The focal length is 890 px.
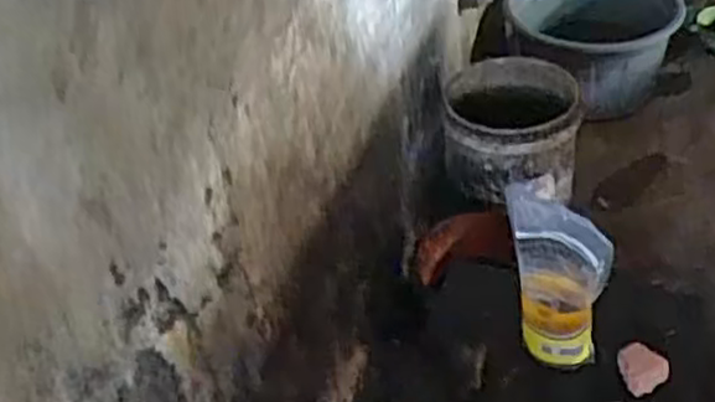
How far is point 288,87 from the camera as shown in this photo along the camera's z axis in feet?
4.66

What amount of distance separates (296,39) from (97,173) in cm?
48.8

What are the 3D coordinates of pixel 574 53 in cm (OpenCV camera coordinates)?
(55.6, -38.1, 226.1)

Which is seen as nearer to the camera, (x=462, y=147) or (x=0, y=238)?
(x=0, y=238)

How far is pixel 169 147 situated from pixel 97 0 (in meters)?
0.18

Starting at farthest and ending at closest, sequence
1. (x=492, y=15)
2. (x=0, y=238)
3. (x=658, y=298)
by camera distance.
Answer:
(x=492, y=15)
(x=658, y=298)
(x=0, y=238)

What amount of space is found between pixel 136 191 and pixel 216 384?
331 mm

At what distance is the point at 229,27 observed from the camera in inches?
48.59

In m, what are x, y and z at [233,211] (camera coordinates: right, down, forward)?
(-0.156, 0.016, 1.236)

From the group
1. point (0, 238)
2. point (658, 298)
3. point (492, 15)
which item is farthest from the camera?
point (492, 15)

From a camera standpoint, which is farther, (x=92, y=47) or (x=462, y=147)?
(x=462, y=147)

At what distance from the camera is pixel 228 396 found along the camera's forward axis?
1.31 metres

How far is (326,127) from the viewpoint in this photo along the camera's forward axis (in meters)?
1.68

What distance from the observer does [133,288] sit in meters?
1.08

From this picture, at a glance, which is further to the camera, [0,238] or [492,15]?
[492,15]

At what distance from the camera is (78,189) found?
997mm

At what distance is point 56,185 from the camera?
96.5 centimetres

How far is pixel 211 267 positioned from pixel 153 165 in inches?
7.19

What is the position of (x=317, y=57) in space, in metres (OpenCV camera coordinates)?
(-0.057, -0.232, 1.523)

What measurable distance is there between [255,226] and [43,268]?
1.354 feet

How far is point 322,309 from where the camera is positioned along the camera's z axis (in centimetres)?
184.4

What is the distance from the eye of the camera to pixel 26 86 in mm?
934

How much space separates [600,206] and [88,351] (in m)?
1.48
